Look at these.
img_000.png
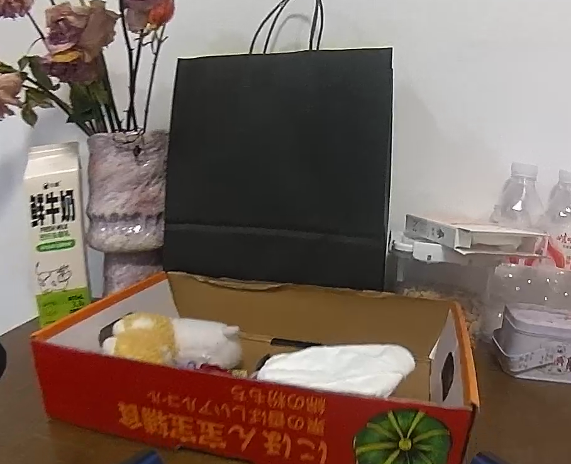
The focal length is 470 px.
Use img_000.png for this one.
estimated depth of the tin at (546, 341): 42.0 centimetres
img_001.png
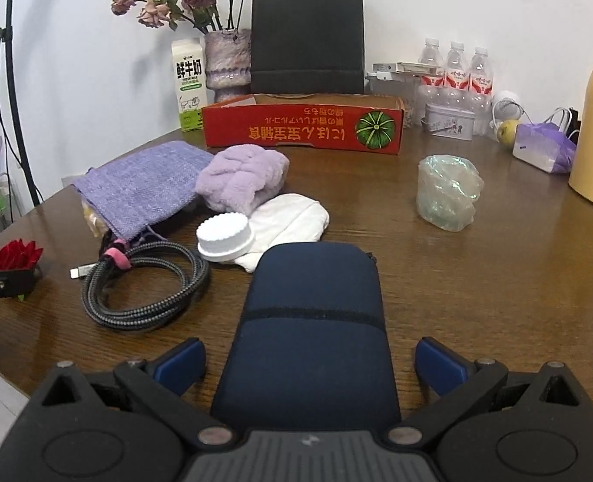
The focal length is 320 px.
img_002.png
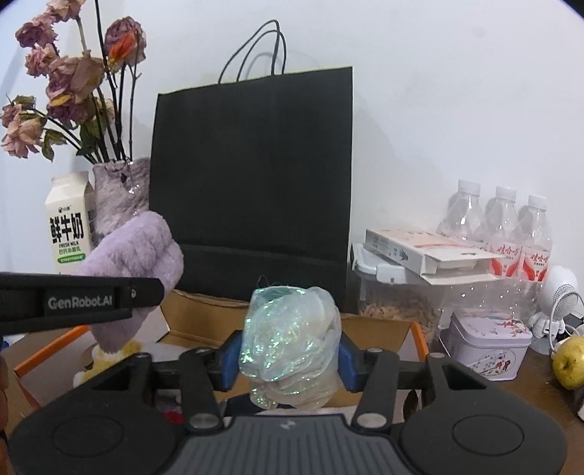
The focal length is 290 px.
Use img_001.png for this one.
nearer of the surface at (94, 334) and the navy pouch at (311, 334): the navy pouch at (311, 334)
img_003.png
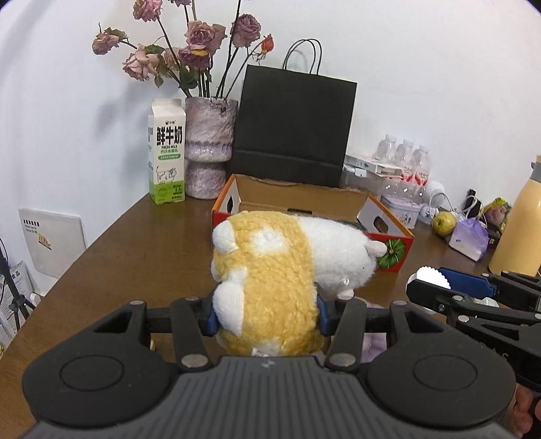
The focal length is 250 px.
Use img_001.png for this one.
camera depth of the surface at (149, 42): 78.6 centimetres
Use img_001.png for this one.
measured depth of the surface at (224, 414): 9.8 centimetres
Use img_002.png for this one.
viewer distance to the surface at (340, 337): 12.4 centimetres
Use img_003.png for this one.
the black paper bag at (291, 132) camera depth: 53.9 centimetres
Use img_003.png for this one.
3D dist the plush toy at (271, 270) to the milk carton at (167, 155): 47.4 centimetres
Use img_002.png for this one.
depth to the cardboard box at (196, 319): 34.0 centimetres
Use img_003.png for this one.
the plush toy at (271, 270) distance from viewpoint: 12.1 centimetres
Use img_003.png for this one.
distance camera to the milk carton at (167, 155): 50.3 centimetres
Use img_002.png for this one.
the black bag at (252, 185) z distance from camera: 30.3 centimetres
